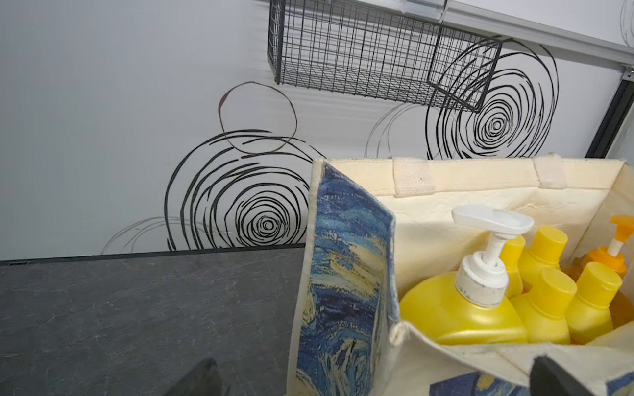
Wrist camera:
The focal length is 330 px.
(1) I'd like the distance from the camera to the amber pump bottle located at 613,253. In inches, please.
Solution: 11.1 inches from the camera.
(2) Work out how far the yellow pump bottle located at 461,313 is from the camera's viewpoint. In inches, please.
Solution: The yellow pump bottle located at 461,313 sits about 8.9 inches away.
(3) Estimate the camera's range to point 208,187. In inches, please.
Solution: About 23.6 inches.
(4) which of the bag located at 466,190 and point 240,38 does the camera see from farther away
Solution: Point 240,38 is more distant.
(5) Next, the distance between the amber pump bottle located at 613,253 and the yellow pump bottle located at 461,313. In inches, please.
Solution: I get 7.9 inches.
(6) how far away is point 104,18 from the camera in this shot
In inches, please.
Solution: Depth: 18.3 inches.
(7) How much distance lies between the bag located at 466,190 and point 208,187, point to point (inches)?
Solution: It's about 17.5 inches.
